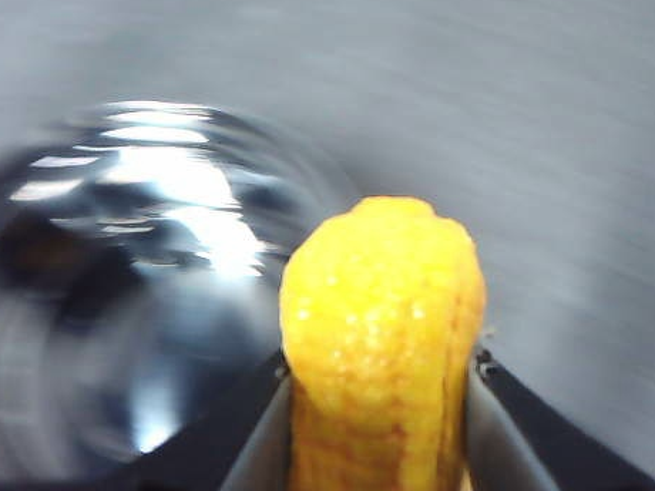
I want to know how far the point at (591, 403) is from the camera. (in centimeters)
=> 39.9 cm, roughly.
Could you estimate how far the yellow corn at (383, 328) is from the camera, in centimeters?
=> Roughly 10.2 cm.
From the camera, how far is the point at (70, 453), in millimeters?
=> Looks like 366 mm.
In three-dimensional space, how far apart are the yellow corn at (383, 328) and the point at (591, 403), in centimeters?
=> About 34.8 cm, straight-line.
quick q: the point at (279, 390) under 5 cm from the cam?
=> Nope.
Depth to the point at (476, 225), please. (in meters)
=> Looks like 0.461 m.
